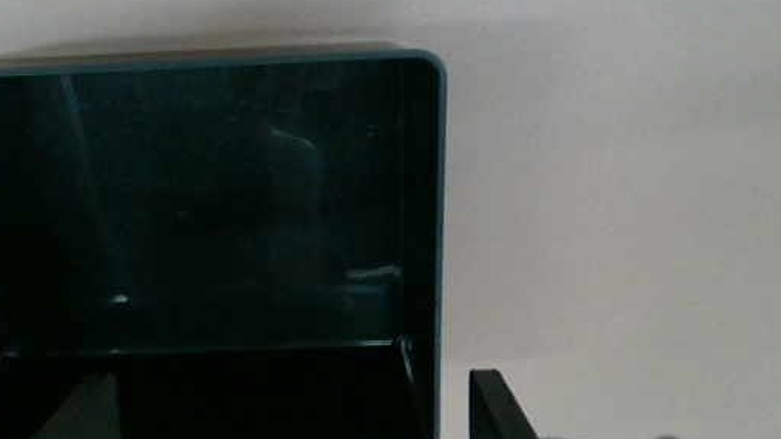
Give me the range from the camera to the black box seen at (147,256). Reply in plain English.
About 0.415 m.
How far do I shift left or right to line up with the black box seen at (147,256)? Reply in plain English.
About 0.117 m to the left.
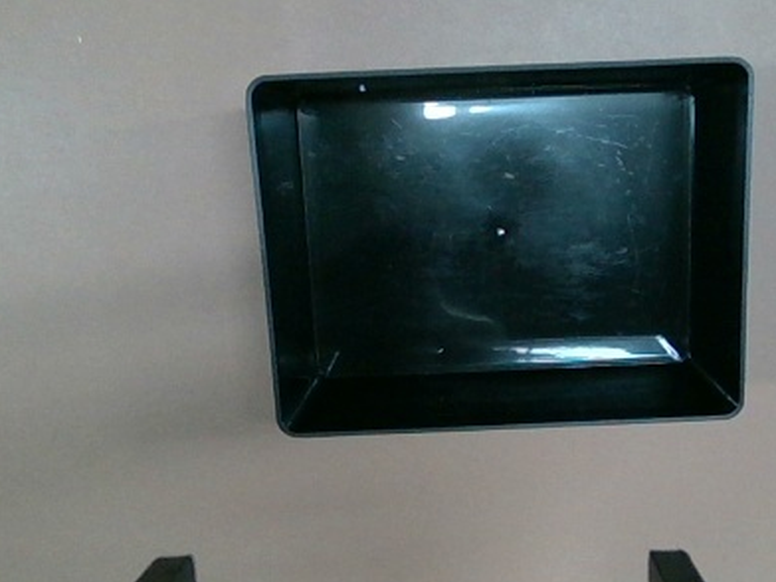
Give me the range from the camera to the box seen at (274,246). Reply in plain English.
About 0.522 m.
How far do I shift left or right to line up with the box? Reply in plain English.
About 0.122 m to the left.
